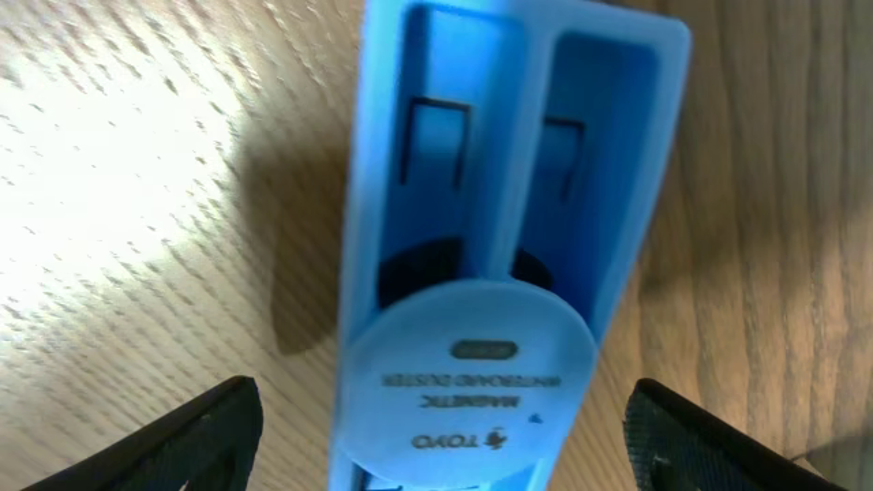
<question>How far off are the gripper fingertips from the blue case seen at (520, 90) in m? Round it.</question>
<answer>0.07 m</answer>
